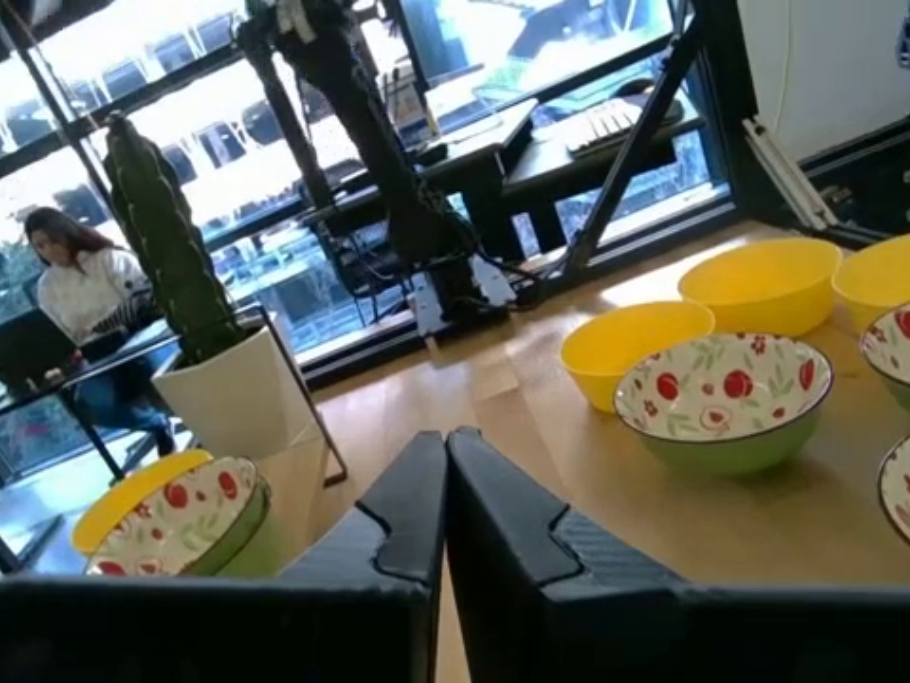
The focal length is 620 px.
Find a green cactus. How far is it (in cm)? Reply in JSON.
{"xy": [163, 236], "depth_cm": 56.4}
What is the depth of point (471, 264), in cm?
78.7
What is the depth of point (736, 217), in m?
0.72
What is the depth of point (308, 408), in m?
0.59
